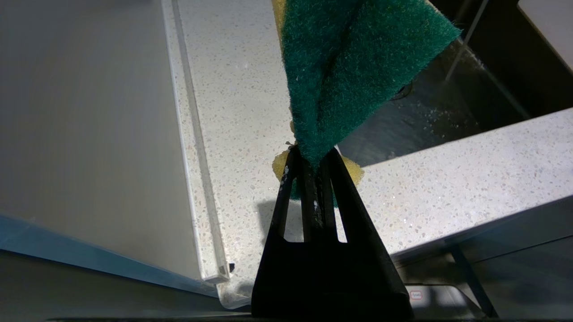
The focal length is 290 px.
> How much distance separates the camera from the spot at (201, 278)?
23.7 centimeters
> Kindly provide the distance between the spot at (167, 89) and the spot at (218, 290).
21.5 centimeters
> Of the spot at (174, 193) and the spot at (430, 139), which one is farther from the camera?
the spot at (430, 139)
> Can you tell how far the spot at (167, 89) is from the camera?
31.6 centimeters
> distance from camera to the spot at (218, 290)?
27.4 centimeters
